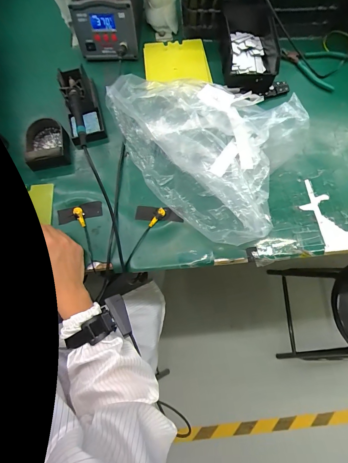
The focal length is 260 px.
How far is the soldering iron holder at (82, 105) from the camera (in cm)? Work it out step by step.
Edges: (73, 69), (91, 142)
Real size ≈ 15.3 cm
Size in pixels = √((91 − 73)² + (142 − 69)²) = 75 px
Depth = focal length × real size ÷ size in pixels = 260 × 15.3 ÷ 75 = 53.0 cm
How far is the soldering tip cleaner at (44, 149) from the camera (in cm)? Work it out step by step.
Edges: (47, 118), (47, 169)
Real size ≈ 10.4 cm
Size in pixels = 169 − 118 = 51 px
Depth = focal length × real size ÷ size in pixels = 260 × 10.4 ÷ 51 = 53.0 cm
